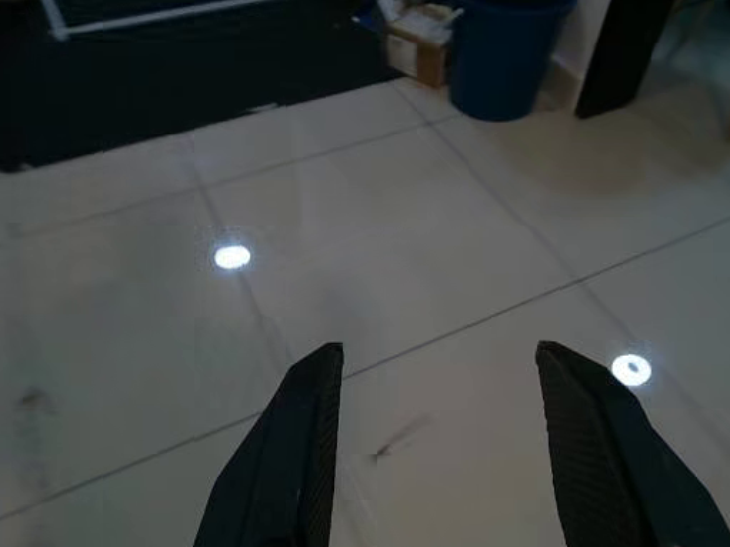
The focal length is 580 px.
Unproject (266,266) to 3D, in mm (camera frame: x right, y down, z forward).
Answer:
(-182, -12, 1093)

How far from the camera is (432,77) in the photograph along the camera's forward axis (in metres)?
1.467

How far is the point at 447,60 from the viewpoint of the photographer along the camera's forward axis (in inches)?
56.46

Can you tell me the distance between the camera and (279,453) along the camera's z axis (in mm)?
77

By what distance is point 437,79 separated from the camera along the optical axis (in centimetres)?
146.2

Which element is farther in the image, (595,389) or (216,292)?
(216,292)

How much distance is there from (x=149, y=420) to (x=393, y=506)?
0.387 metres

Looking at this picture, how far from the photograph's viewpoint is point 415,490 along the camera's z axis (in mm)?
818

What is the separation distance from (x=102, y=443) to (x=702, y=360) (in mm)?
947

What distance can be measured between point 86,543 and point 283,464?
0.868 metres

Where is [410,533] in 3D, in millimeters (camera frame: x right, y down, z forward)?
(62, 351, 782)

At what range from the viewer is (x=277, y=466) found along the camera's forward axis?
0.075 metres

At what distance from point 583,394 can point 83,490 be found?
0.903 meters

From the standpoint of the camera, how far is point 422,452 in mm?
852

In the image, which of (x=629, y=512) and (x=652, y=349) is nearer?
(x=629, y=512)

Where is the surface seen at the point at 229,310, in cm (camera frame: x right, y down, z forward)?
(-23.5, 6.5, 102.4)

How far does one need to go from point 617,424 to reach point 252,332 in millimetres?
943

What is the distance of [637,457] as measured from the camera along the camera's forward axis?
0.244 ft

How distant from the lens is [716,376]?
3.027ft

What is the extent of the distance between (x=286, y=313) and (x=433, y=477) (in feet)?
1.224
